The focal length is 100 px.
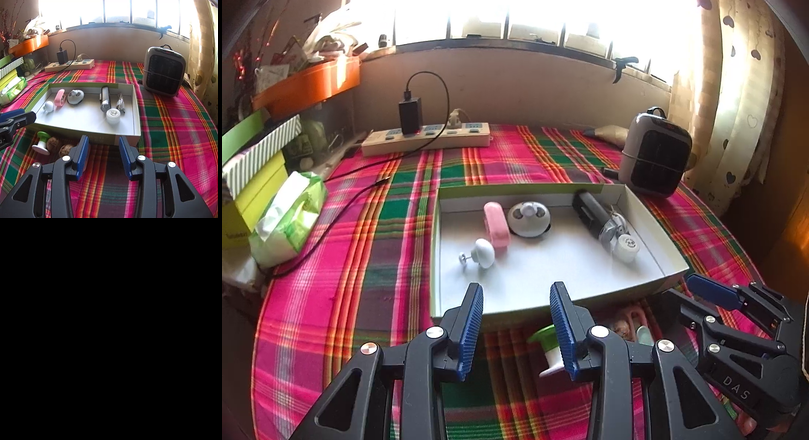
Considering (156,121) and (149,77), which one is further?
(149,77)

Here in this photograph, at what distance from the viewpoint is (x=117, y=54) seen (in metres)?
0.517

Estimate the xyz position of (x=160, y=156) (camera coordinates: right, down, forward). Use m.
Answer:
(0.091, 0.081, 0.149)

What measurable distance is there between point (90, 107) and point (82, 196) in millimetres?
186

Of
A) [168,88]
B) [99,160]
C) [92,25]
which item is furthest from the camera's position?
[92,25]

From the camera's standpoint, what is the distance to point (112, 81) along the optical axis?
33.3 cm

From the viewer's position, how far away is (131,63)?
19.16 inches

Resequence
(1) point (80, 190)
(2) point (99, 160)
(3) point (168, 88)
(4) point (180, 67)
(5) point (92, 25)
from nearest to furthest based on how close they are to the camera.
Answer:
1. (1) point (80, 190)
2. (2) point (99, 160)
3. (4) point (180, 67)
4. (3) point (168, 88)
5. (5) point (92, 25)

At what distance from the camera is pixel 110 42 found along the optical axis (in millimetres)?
476

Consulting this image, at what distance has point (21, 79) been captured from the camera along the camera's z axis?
1.032 feet

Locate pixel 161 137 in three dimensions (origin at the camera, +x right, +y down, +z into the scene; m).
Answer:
(0.102, 0.054, 0.179)

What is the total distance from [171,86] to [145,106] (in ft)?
0.322

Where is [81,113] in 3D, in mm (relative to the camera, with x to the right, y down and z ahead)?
(-60, 9, 223)

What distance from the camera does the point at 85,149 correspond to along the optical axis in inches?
3.72

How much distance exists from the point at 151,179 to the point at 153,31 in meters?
0.606

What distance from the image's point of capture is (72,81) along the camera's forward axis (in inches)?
13.15

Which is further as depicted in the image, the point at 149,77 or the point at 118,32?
the point at 118,32

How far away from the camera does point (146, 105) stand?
0.811ft

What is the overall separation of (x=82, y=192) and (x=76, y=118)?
5.72 inches

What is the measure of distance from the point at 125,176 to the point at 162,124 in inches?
5.25

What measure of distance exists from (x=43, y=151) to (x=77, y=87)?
0.608 feet

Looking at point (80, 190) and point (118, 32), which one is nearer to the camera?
point (80, 190)

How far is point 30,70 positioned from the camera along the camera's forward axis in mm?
451
